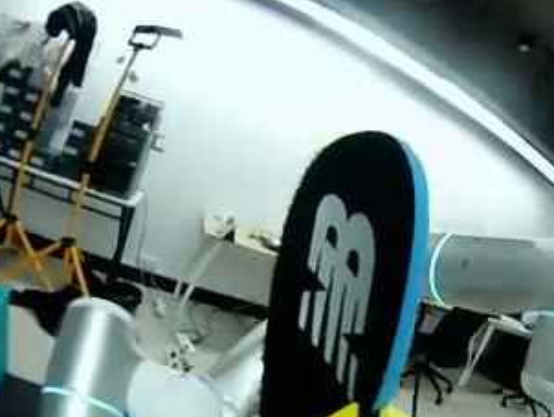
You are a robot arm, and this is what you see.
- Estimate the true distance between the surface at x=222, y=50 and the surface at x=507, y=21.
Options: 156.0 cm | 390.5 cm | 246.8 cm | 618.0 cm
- 246.8 cm
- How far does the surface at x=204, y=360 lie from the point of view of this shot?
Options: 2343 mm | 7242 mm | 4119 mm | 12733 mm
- 2343 mm
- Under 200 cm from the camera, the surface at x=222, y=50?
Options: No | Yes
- No
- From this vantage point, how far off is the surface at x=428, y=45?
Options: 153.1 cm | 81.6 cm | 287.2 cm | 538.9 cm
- 287.2 cm
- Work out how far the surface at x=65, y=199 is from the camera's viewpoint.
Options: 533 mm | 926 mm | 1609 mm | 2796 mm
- 2796 mm
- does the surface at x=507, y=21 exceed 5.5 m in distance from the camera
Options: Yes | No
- No
